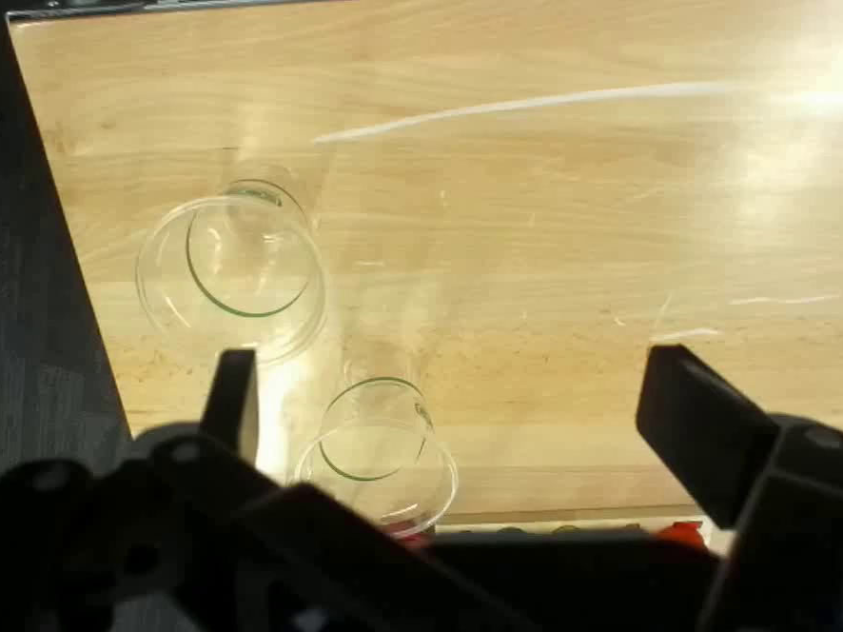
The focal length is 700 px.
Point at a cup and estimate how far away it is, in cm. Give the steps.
Position in the image: (376, 458)
Edges: (325, 414), (456, 492)
Apparent size = √((456 - 325)² + (492 - 414)²) = 152 px
Physical size ≈ 11.6 cm
Distance = focal length × physical size / apparent size = 700 × 11.6 / 152 = 53.4 cm
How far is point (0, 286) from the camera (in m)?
1.406
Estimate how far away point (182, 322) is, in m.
0.460
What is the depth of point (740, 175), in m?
0.380
